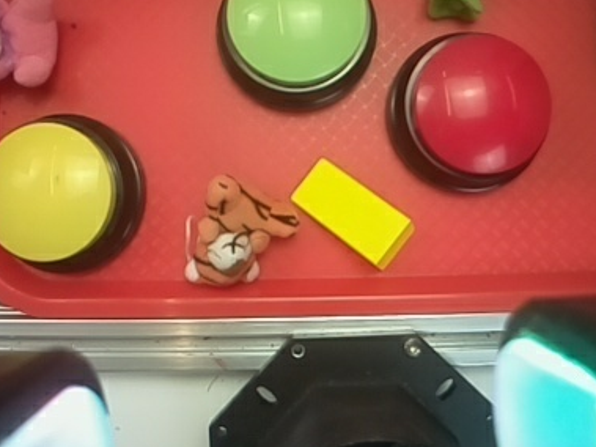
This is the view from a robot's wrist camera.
Range to the yellow button at (54, 191)?
=> The camera is 25.4 cm from the yellow button at (54, 191).
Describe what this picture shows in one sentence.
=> A red tray holds green, red and yellow push buttons, a yellow block, a small striped tiger toy and parts of a pink toy and a green object, with a black gripper at the bottom edge.
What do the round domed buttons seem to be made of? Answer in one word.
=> Plastic
What's the z-distance of the small plush tiger at (230, 232) from the camera?
=> The small plush tiger at (230, 232) sits about 26.1 cm away.
Range to the red tray at (555, 269)?
=> 28.8 cm or so.
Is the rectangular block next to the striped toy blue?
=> No, it's yellow.
